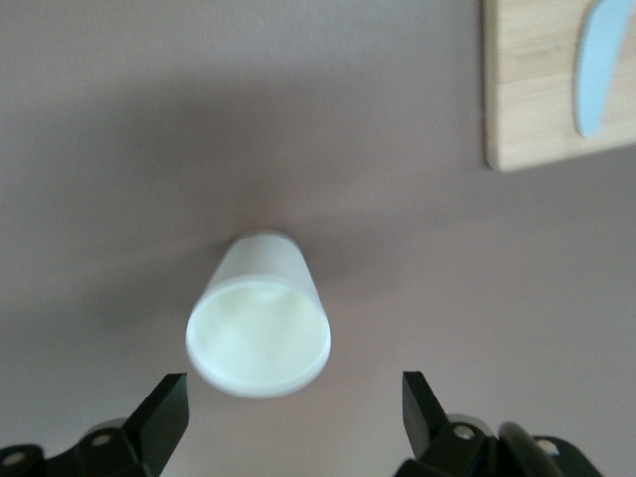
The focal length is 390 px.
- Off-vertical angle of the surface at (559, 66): 87°
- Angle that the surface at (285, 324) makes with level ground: 75°
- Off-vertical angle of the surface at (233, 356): 14°
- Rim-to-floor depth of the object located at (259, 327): 2.8 in
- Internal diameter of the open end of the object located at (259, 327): 2.9 in
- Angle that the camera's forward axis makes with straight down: 26°
